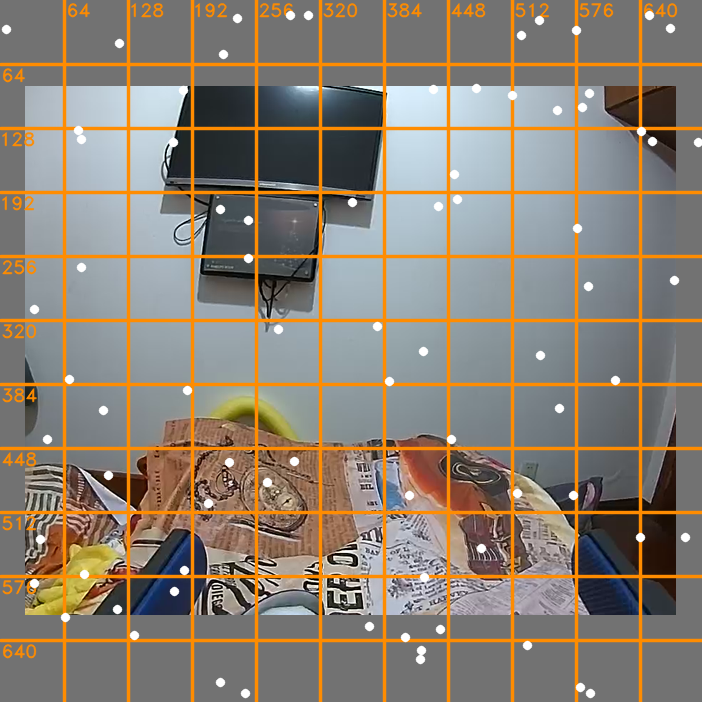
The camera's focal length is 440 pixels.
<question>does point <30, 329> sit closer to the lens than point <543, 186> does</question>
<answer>yep</answer>
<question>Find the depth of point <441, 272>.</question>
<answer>approx. 163 cm</answer>
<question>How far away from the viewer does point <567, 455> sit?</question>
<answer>approx. 184 cm</answer>
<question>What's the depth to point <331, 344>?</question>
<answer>approx. 161 cm</answer>
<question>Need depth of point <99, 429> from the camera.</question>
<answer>approx. 150 cm</answer>
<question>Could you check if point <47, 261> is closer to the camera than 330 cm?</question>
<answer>yep</answer>
